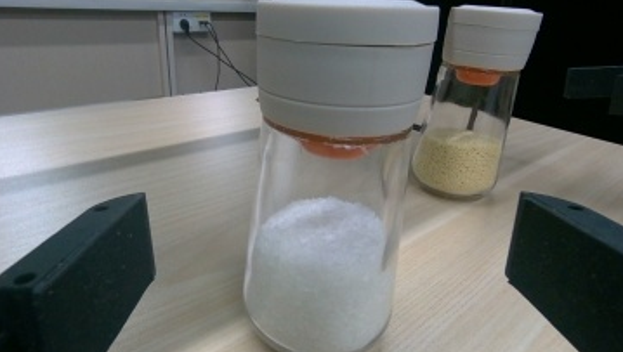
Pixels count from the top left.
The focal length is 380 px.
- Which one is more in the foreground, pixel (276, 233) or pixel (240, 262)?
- Pixel (276, 233)
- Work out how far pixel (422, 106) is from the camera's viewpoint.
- 56.1 cm
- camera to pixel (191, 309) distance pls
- 16.9 cm
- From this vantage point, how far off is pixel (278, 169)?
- 12.5 cm
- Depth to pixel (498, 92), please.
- 27.0 cm
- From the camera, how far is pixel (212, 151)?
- 34.4 cm
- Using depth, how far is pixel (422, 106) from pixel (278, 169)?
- 48.0 cm
